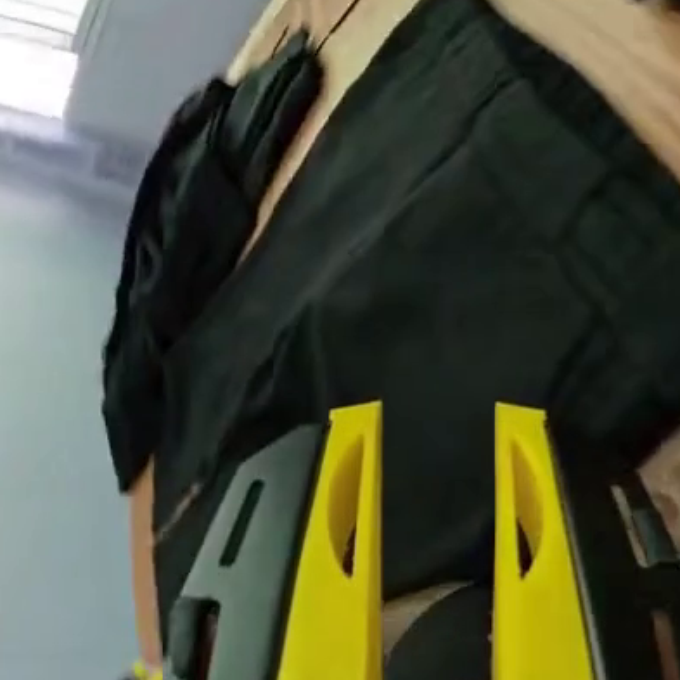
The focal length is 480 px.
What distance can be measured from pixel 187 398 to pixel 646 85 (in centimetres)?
81.6

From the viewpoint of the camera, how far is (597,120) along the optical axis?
249 mm

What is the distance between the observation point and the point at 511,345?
0.268 metres

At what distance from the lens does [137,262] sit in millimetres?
905

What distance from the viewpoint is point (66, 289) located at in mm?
2054

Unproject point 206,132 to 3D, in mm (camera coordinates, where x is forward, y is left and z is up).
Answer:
(813, 238, 361)

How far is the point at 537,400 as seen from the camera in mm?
241

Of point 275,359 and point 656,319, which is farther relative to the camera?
point 275,359

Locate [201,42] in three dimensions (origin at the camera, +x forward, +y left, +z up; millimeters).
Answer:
(2012, 670, 1353)

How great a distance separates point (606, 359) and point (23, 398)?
76.84 inches

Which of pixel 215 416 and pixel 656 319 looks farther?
pixel 215 416

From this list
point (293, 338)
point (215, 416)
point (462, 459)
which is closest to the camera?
point (462, 459)

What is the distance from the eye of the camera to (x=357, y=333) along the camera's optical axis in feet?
1.301

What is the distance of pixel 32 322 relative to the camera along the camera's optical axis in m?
1.866

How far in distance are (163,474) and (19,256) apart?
1.671 metres

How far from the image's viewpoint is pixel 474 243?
312 mm

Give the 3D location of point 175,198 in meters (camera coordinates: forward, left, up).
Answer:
(0.825, 0.288, 0.249)

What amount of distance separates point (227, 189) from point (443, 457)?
638 mm

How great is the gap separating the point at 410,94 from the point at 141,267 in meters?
0.629

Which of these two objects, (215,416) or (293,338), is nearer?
(293,338)

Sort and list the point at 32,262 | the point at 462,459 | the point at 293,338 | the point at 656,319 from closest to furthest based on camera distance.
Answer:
the point at 656,319 → the point at 462,459 → the point at 293,338 → the point at 32,262

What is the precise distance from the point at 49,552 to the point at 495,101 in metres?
1.662

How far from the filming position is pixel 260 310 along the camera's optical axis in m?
0.647
